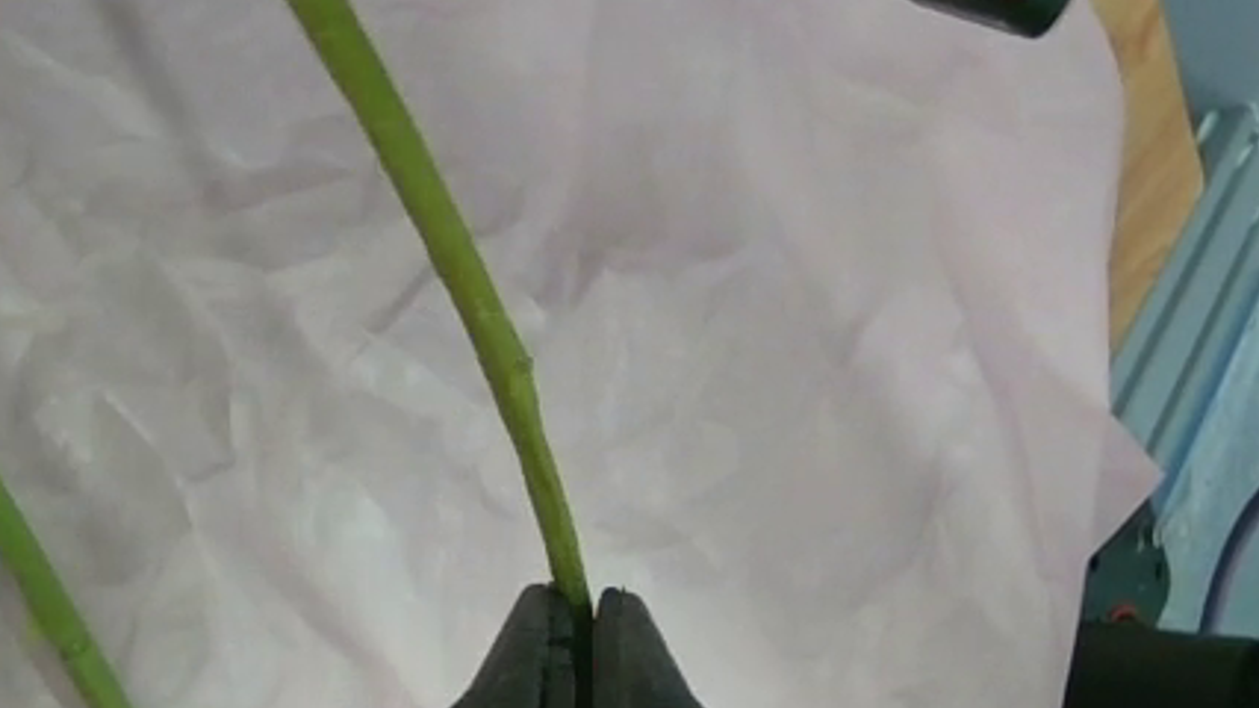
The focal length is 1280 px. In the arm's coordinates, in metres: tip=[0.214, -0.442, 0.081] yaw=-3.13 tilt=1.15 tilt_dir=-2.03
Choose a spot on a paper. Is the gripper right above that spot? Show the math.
Paper: pixel (782, 172)
Where the gripper would land: (259, 592)
Error right in the picture ≈ 0.114 m
Error up in the picture ≈ 0.088 m
Picture right, in the arm's axes = (cos(yaw), sin(yaw)) = (cos(-3.13), sin(-3.13)) = (-1.000, -0.012)
Picture up, in the arm's axes = (-sin(yaw), cos(yaw)) = (0.012, -1.000)
Move = error right × picture right + error up × picture up = 0.114 × (-1.000, -0.012) + 0.088 × (0.012, -1.000) = (-0.113, -0.089) m
Goal = tip + move = (0.214, -0.442) + (-0.113, -0.089) = (0.101, -0.531) m
Distance to move = √((-0.113)² + (-0.089)²) = 0.144 m
Lined up (within 0.02 m)? 0.144 ≥ 0.02, so no
